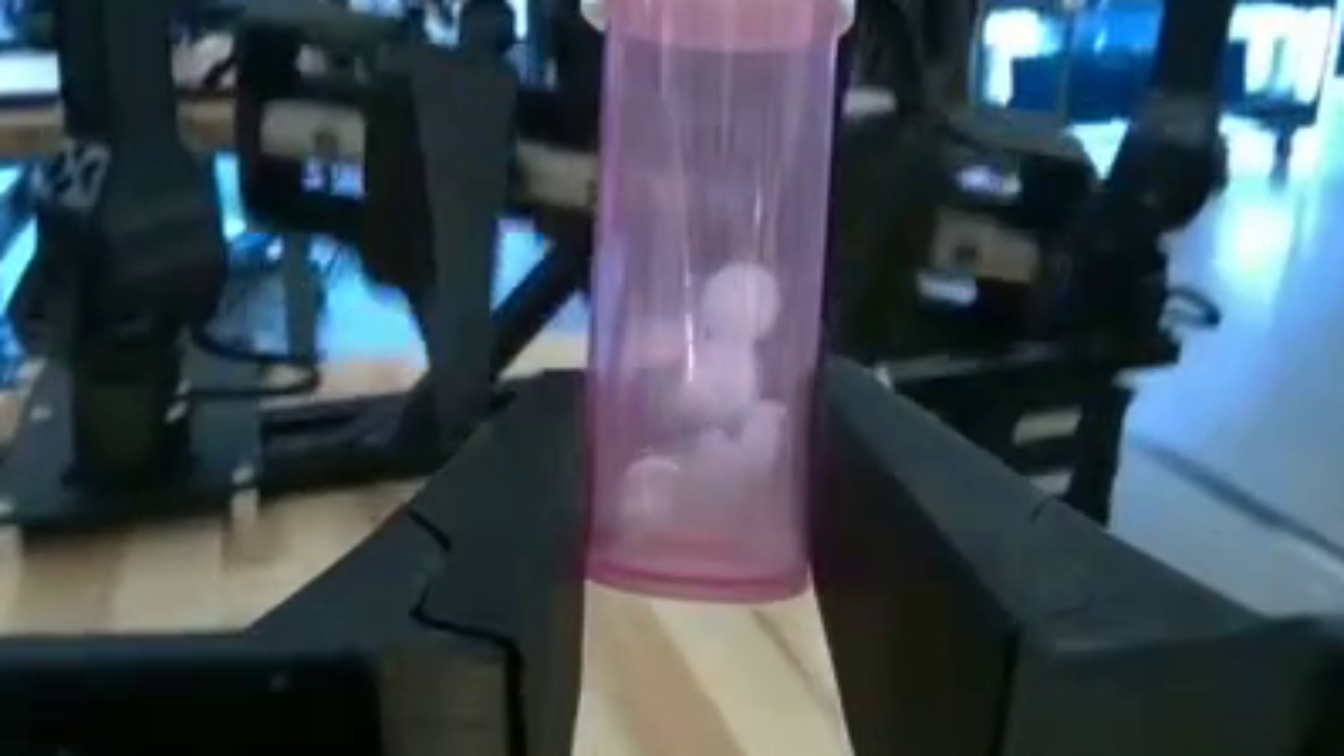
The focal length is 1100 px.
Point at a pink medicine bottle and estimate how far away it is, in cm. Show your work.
Location: (710, 318)
Edges: (596, 243), (825, 262)
Apparent size = √((825 − 596)² + (262 − 243)²) = 230 px
Physical size ≈ 2.2 cm
Distance = focal length × physical size / apparent size = 1100 × 2.2 / 230 = 10.5 cm
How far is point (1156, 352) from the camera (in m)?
0.724
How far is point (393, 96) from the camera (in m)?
0.229
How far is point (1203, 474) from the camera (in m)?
2.387
